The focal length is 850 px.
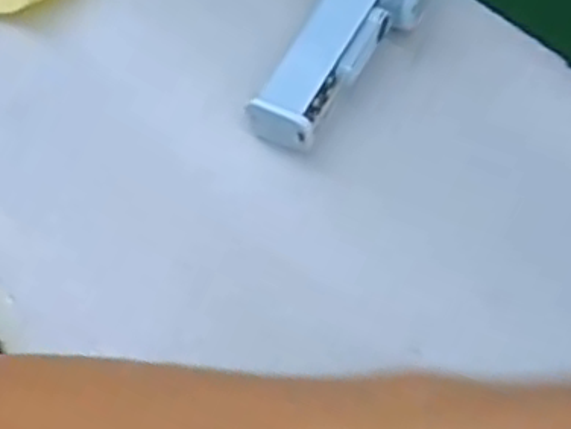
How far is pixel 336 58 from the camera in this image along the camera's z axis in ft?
1.538

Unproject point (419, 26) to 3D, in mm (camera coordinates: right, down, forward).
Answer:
(78, -110, 519)

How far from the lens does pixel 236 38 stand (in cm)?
52.1

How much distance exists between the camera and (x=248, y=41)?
0.521 metres

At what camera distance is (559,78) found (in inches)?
19.79

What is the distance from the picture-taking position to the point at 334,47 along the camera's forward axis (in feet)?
1.546

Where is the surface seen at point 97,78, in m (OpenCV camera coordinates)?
(-0.110, -0.079, 0.491)

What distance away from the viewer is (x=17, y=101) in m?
0.472

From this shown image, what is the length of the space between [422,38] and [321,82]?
89 millimetres

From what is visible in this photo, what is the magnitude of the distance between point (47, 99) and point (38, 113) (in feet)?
0.035

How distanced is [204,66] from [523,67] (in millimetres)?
183

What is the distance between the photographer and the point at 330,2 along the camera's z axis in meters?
0.490

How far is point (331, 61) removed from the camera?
0.467 metres

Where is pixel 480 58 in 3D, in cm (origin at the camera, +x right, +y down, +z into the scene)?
(11.1, -8.9, 51.2)

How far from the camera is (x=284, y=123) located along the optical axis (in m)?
0.459

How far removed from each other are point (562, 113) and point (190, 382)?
334mm
